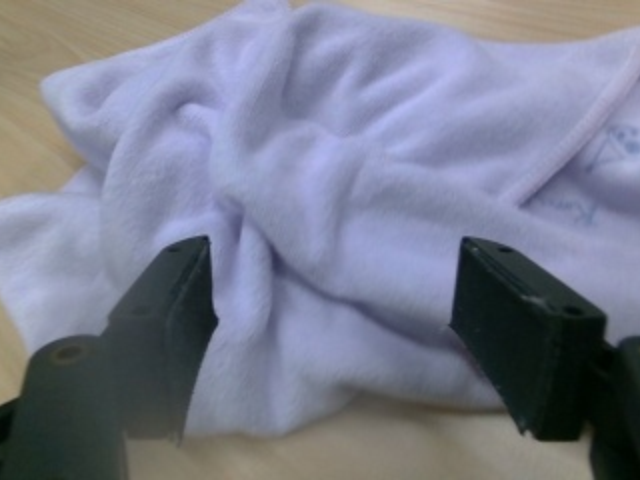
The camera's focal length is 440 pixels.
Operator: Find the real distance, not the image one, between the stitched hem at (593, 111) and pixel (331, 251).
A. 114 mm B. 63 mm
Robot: A. 114 mm
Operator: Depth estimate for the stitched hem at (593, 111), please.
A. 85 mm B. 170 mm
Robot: B. 170 mm
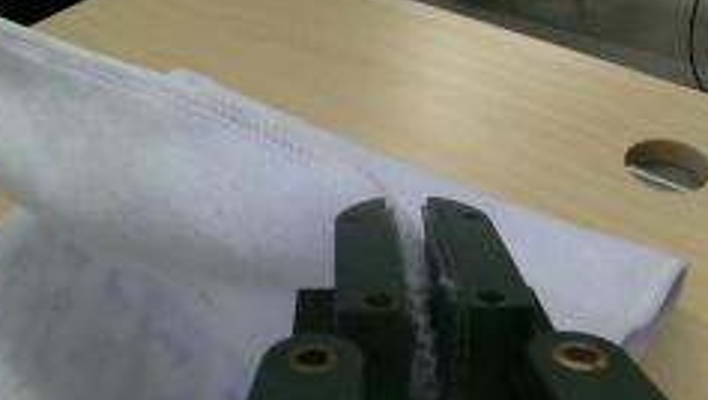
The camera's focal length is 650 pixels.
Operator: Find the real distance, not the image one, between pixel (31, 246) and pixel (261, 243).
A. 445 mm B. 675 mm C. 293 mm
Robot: C. 293 mm
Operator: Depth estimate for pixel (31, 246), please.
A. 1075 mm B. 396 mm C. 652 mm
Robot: B. 396 mm
